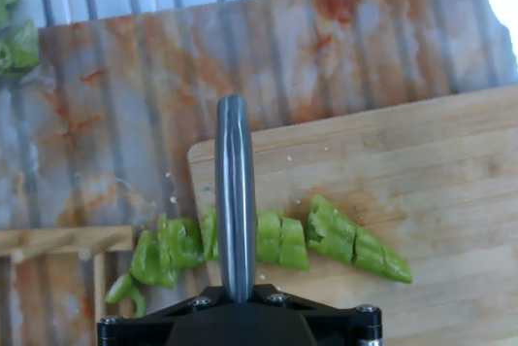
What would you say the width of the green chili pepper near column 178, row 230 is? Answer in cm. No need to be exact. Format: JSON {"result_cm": 4}
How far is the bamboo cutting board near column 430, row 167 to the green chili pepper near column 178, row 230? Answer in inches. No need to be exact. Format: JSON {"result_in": 9}
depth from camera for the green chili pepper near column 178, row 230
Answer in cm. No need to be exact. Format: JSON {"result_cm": 38}
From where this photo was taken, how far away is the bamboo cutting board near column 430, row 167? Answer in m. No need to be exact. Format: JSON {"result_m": 0.40}
